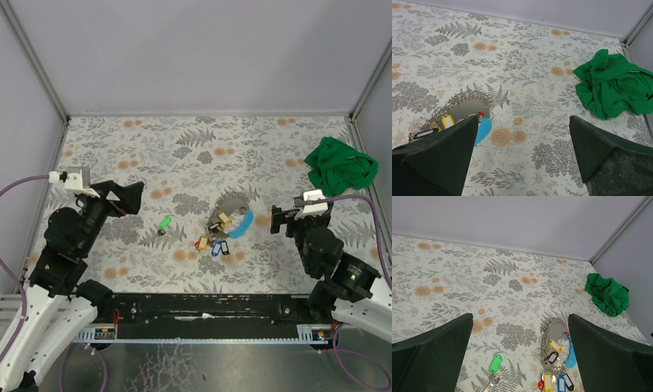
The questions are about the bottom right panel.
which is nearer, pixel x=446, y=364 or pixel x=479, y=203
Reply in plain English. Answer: Closer: pixel x=446, y=364
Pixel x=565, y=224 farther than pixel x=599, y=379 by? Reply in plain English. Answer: It's 63.8cm deeper.
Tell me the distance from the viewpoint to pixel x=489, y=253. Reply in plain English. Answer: Somewhere near 65.9cm.
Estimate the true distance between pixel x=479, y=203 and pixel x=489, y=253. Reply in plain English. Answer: Approximately 18.3cm.
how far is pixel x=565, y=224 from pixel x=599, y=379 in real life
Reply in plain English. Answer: About 75.6cm.
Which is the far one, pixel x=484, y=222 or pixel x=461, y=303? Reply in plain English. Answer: Pixel x=484, y=222 is deeper.
